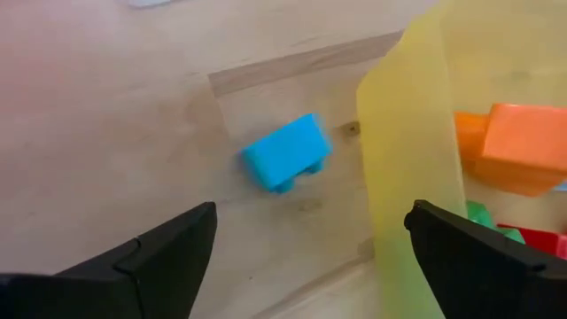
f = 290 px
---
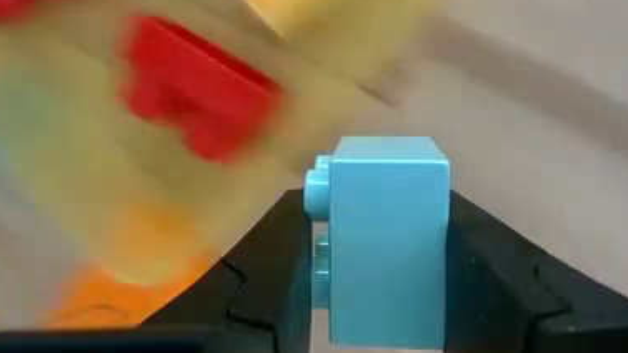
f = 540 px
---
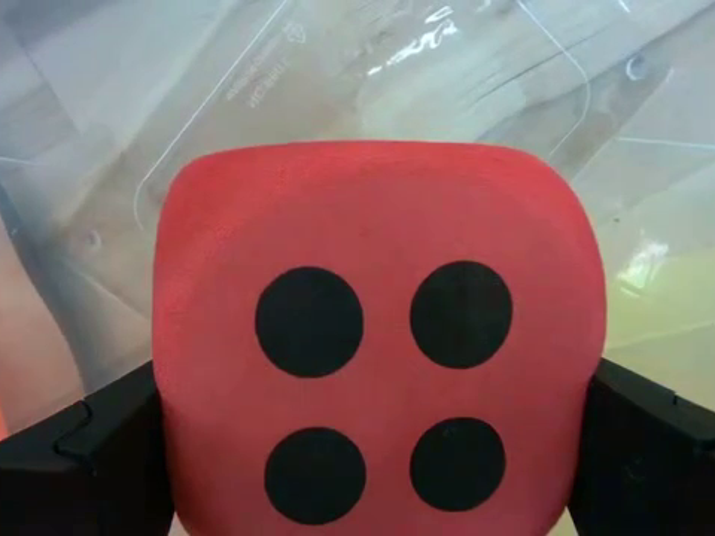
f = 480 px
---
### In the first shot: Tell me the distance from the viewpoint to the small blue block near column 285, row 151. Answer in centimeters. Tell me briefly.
That's 11.4 centimetres.

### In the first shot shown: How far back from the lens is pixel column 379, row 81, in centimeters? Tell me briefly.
Maybe 14.9 centimetres.

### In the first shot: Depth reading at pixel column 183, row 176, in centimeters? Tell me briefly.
Estimated at 13.2 centimetres.

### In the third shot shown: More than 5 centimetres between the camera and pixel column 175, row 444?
yes

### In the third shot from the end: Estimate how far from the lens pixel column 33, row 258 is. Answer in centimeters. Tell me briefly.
The camera is 11.4 centimetres from pixel column 33, row 258.

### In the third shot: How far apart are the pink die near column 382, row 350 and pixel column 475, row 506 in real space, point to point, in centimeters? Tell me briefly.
About 3.1 centimetres.

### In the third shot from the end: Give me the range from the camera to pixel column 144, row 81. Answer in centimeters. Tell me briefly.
I'd estimate 13.0 centimetres.

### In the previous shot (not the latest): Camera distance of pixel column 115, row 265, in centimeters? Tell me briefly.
I'd estimate 24.6 centimetres.

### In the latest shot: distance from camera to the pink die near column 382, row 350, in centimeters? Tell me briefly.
Roughly 7.6 centimetres from the viewpoint.

